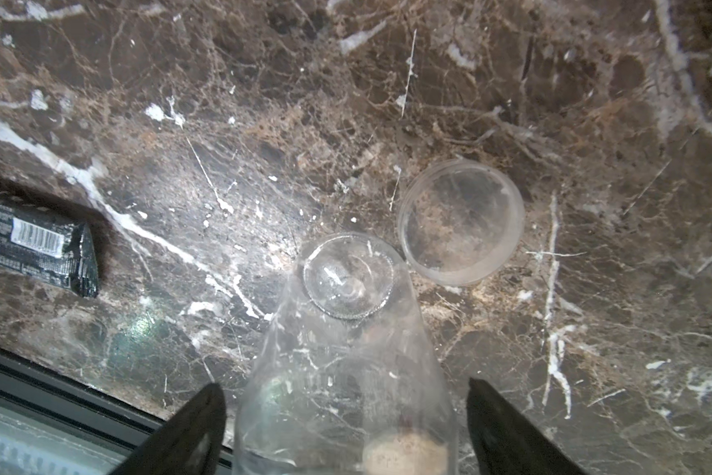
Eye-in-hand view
Query: At which pixel can you see the black packet, and how far away, in centimetres?
Result: 24,236, 15.9 cm
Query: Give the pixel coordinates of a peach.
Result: This photo doesn't show any peach.
